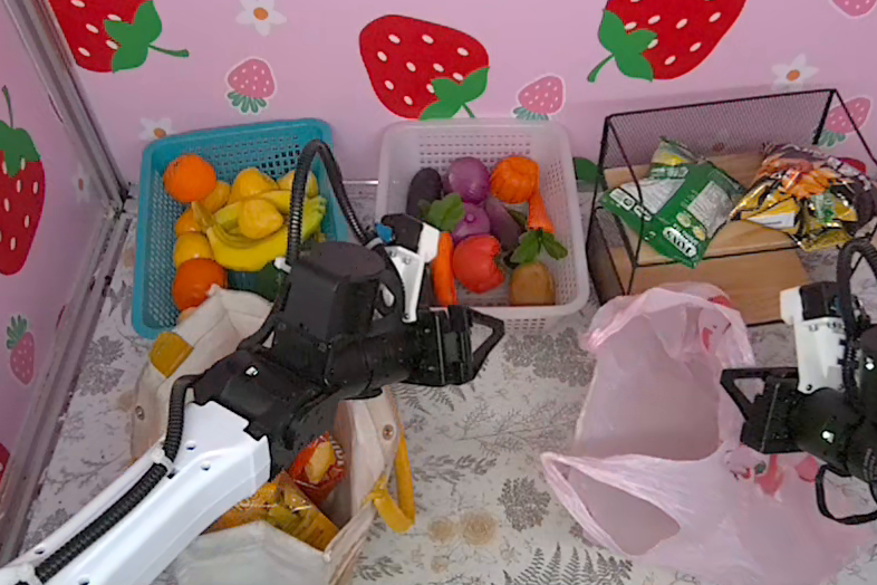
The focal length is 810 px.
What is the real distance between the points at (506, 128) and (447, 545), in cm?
59.1
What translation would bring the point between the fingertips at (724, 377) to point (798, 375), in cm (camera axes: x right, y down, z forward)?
2.9, -1.5, -9.9
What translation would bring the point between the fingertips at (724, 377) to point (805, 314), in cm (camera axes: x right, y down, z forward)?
4.0, -6.6, -8.7
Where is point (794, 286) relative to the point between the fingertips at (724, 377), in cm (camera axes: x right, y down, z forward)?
3.6, -8.9, -7.5
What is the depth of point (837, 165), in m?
0.933
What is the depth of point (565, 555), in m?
0.887
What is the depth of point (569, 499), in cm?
72.1
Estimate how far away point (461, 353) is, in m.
0.687
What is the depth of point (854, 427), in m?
0.631
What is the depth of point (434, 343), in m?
0.679
